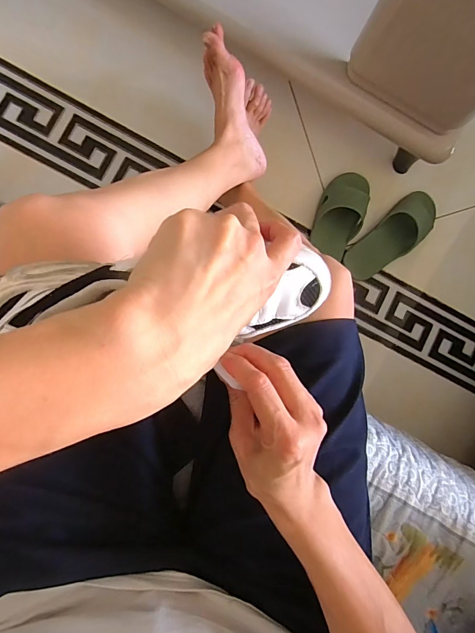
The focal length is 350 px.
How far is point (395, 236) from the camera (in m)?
0.741
